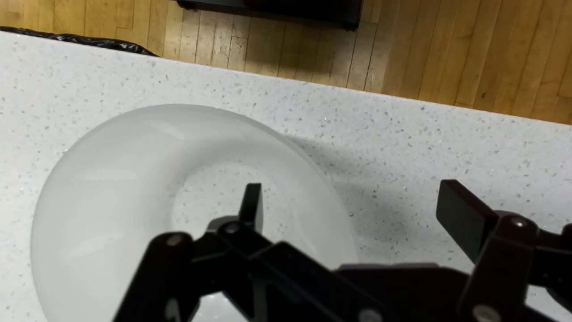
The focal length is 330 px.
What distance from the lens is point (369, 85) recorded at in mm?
1089

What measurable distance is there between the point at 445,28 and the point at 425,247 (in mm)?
983

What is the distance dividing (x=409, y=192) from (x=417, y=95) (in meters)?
0.911

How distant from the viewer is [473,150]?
0.257 metres

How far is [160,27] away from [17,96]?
0.960m

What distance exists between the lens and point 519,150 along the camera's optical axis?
0.833 feet

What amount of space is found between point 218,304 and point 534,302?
258 mm

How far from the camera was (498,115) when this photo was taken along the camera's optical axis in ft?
0.820

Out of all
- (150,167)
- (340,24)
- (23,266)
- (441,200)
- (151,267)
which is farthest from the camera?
(340,24)

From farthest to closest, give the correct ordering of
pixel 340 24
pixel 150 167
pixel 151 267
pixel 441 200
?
pixel 340 24 > pixel 150 167 > pixel 441 200 > pixel 151 267

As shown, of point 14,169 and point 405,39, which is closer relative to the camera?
point 14,169

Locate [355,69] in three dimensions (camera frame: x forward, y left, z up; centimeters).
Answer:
(108.3, -22.4, 30.6)

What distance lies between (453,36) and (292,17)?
1.689 ft

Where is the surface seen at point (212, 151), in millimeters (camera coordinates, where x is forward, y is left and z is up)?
(253, 58, 8)

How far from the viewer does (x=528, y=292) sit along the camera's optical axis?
0.266 meters

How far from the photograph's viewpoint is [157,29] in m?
1.124

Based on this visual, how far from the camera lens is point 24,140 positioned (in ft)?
0.929

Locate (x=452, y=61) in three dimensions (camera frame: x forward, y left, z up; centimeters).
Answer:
(105.5, -52.9, 32.2)

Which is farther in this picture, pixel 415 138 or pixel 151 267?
pixel 415 138

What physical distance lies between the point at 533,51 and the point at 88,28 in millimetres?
1480

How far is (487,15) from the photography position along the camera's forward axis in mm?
1022

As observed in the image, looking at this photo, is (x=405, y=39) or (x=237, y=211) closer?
(x=237, y=211)

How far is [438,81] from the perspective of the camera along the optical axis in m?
1.069
